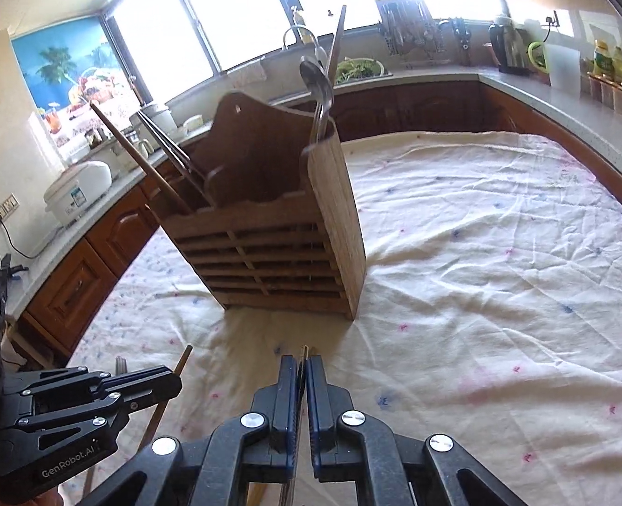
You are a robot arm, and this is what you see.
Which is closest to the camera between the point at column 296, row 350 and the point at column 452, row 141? the point at column 296, row 350
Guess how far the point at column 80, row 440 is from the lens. 7.5 cm
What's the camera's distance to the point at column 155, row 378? 14.6 cm
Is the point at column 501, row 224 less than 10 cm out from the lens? no
